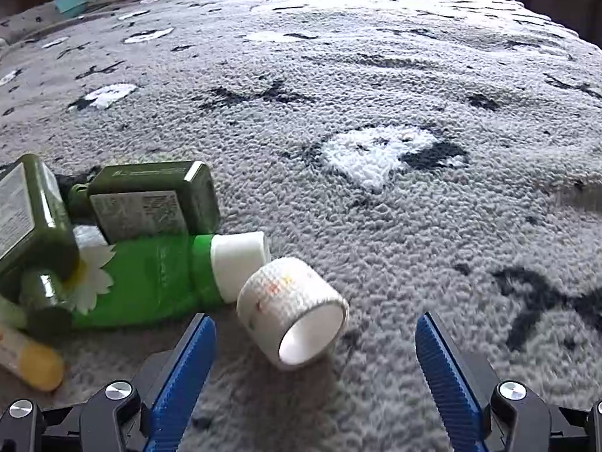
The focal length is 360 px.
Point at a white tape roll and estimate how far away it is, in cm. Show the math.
Pixel: (292, 309)
Opposite edges: (257, 346), (324, 280)
Size in pixels = √((324 − 257)² + (346 − 280)²) = 94 px
True size ≈ 3.1 cm
Depth = focal length × true size ÷ size in pixels = 360 × 3.1 ÷ 94 = 11.9 cm
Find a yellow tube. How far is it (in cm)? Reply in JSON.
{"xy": [14, 351], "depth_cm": 11.2}
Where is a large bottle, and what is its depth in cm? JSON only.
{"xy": [24, 225], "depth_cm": 12.8}
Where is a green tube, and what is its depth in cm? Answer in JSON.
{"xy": [160, 281], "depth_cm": 14.4}
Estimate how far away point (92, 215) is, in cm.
16.0
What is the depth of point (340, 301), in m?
0.119
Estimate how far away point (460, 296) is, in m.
0.145
